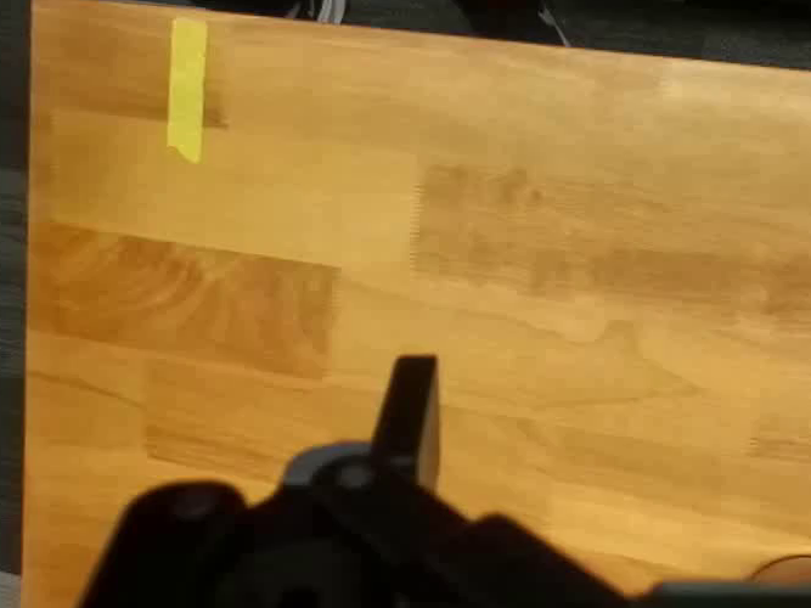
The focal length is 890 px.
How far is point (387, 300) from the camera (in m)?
0.561
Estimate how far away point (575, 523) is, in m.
0.553
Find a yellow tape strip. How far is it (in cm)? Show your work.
Location: (185, 88)
Opposite edges: (184, 157), (189, 19)
Span in the image = √((189 - 184)² + (157 - 19)²) = 138 px
True span ≈ 8.6 cm
Distance = focal length × true span / span in the image = 890 × 8.6 / 138 = 55.5 cm
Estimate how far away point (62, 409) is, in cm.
63.3
